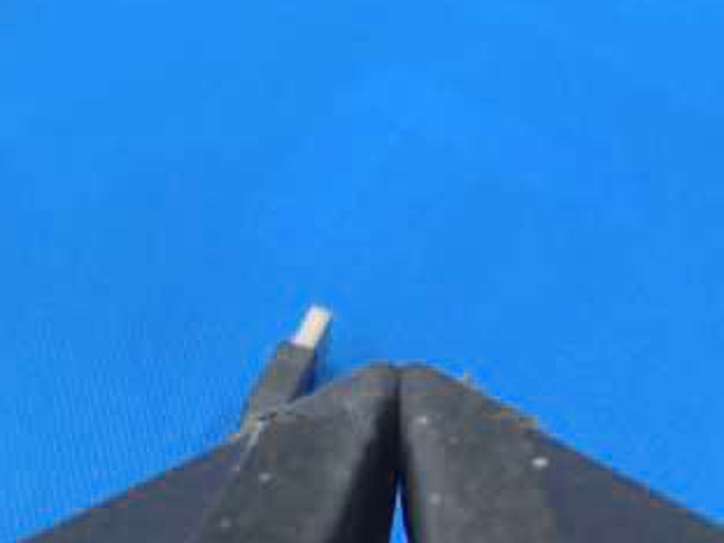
**is the surface at (75, 138) more distant from the lens than the surface at (680, 532)
Reply YES or NO.**
YES

**is the surface at (555, 22) more distant from the lens than the surface at (527, 301)
Reply YES or NO.**
YES

**How far does the surface at (313, 131) lie from the point of view of this shot? No need to be exact.**
approximately 32 cm

**Work out how far the surface at (680, 532) is from the surface at (313, 131). No need to be exact.**
approximately 23 cm

**Can you measure the surface at (75, 138) to the surface at (555, 22)? No need to be exact.**
approximately 11 cm

**What is the depth value of the surface at (261, 173)? No need to be exact.**
approximately 31 cm

**Tell me how far it is between the surface at (527, 301) and the surface at (233, 10). No need to be exact.**
approximately 10 cm

**I'd like the distance from the camera to the surface at (233, 10). No need to be exact.**
approximately 34 cm

